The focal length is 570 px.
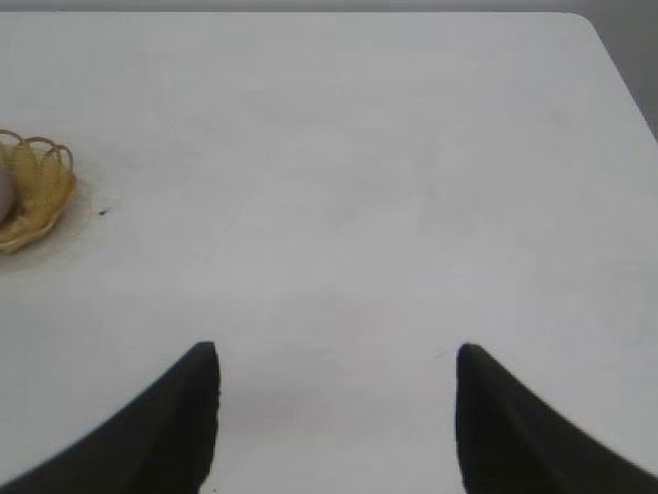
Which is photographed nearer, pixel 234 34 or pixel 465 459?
pixel 465 459

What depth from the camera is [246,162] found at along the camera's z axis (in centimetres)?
44.8

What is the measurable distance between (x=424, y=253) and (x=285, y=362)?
123 mm

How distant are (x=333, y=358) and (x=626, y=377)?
0.564ft

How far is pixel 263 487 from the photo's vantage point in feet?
0.97

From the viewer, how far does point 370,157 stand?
451 mm

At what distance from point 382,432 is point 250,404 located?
0.07m

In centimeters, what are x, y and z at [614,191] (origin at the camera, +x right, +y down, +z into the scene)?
(21.6, -4.2, 43.0)

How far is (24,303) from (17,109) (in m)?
0.21

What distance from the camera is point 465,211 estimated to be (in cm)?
41.6

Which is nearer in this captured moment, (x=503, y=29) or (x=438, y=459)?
(x=438, y=459)

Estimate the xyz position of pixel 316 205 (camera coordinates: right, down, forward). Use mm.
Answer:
(-9, -30, 419)

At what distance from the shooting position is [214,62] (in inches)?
20.90

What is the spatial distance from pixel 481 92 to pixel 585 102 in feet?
0.30

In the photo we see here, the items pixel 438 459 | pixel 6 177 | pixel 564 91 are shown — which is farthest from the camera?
pixel 564 91

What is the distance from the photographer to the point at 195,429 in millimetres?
103

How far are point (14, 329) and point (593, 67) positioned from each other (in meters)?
0.52

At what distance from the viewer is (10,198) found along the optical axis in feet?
1.28

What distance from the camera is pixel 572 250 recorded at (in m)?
0.40

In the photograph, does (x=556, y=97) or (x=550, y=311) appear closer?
(x=550, y=311)

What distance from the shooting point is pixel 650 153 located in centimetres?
45.5

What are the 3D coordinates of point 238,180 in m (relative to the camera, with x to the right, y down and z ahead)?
(-0.070, -0.051, 0.436)

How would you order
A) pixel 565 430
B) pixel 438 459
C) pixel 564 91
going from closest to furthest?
pixel 565 430
pixel 438 459
pixel 564 91
